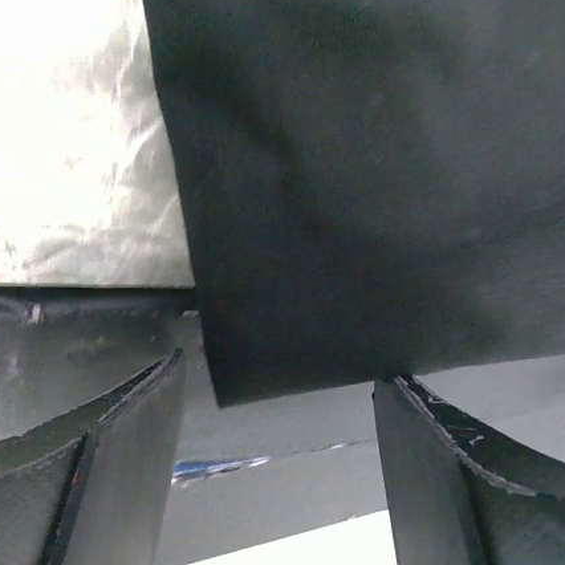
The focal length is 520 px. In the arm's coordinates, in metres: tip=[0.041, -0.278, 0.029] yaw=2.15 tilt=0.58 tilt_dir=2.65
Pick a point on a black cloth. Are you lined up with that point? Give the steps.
Black cloth: pixel (438, 174)
Where the gripper would land: (278, 364)
Offset right in the image ≈ 0.041 m
Offset up in the image ≈ 0.052 m
Image right, in the arm's axes = (cos(yaw), sin(yaw)) = (cos(2.15), sin(2.15)) = (-0.547, 0.837)
Image up, in the arm's axes = (-sin(yaw), cos(yaw)) = (-0.837, -0.547)
Move = offset right * image right + offset up * image up = 0.041 * (-0.547, 0.837) + 0.052 * (-0.837, -0.547) = (-0.066, 0.006) m
New position = tip + move = (0.041, -0.278) + (-0.066, 0.006) = (-0.025, -0.272) m
Length of the move = sqrt((-0.066)^2 + 0.006^2) = 0.066 m
Lined up (within 0.02 m)? 0.066 >= 0.02, so no
